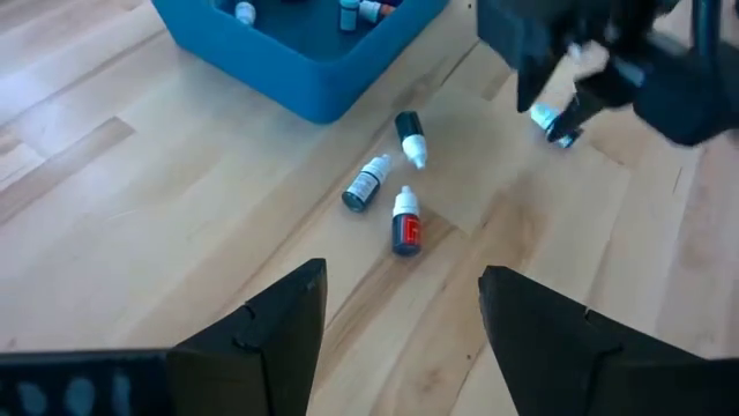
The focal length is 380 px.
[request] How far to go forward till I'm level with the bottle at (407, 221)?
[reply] The remaining forward travel before the fingers are even with the bottle at (407, 221) is 13.6 cm.
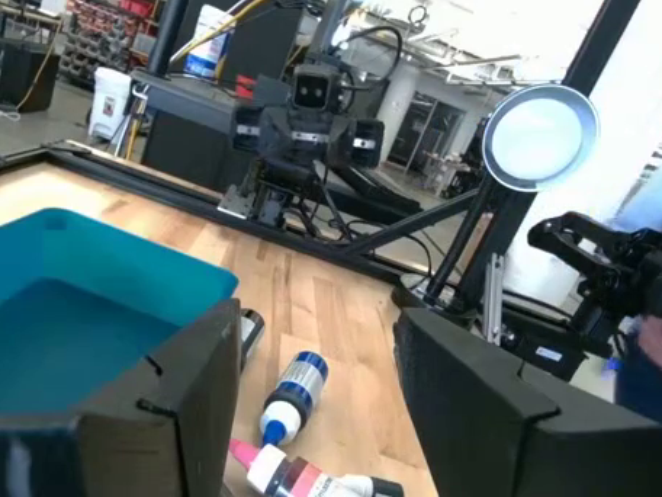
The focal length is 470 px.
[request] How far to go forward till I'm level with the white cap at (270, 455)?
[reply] The remaining forward travel before the fingers are even with the white cap at (270, 455) is 13.2 cm.
